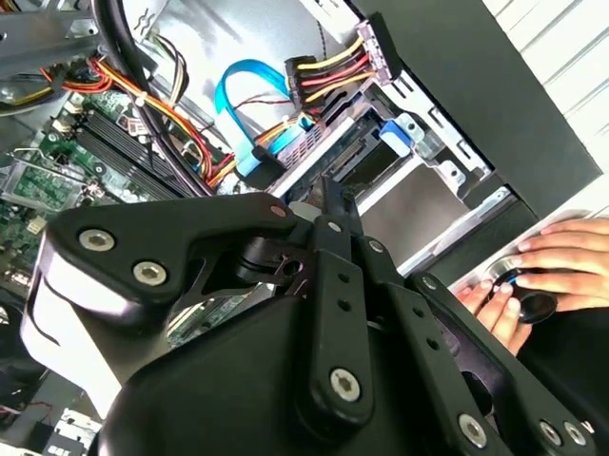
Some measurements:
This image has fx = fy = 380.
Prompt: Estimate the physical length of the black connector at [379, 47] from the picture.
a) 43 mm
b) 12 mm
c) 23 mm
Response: c

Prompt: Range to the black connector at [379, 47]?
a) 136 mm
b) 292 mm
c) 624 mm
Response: a

